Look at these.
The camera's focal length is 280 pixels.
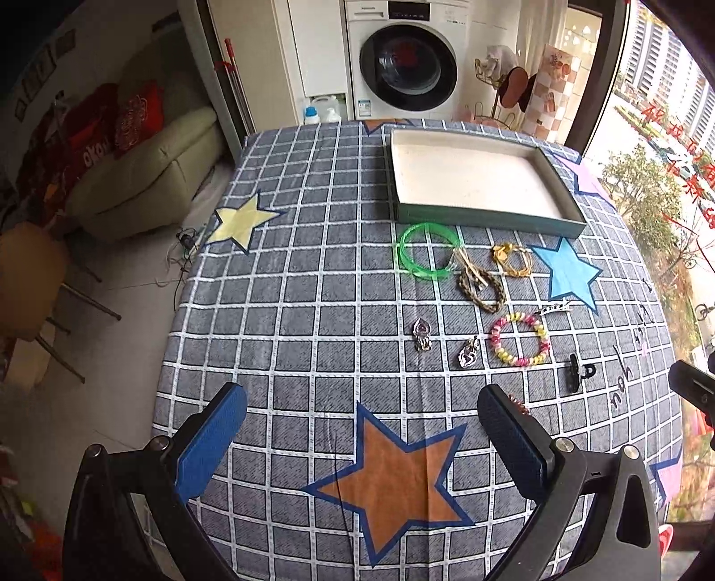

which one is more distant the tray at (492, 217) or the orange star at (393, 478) tray
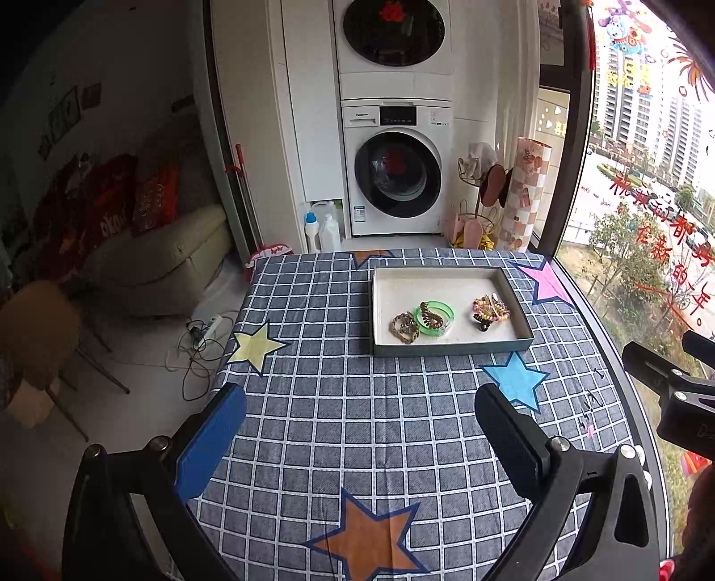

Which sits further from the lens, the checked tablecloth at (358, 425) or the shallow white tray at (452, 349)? shallow white tray
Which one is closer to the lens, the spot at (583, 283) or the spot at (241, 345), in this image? spot at (241, 345)
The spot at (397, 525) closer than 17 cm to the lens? no
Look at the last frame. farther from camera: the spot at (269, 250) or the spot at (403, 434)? spot at (269, 250)
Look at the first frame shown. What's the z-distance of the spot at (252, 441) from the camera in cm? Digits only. 23
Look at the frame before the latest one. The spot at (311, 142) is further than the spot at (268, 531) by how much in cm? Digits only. 26
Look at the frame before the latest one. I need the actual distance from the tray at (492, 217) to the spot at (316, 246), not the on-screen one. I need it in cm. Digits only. 23
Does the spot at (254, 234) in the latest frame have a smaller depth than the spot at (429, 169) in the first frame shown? no
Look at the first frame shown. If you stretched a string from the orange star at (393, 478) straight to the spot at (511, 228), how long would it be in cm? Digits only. 33
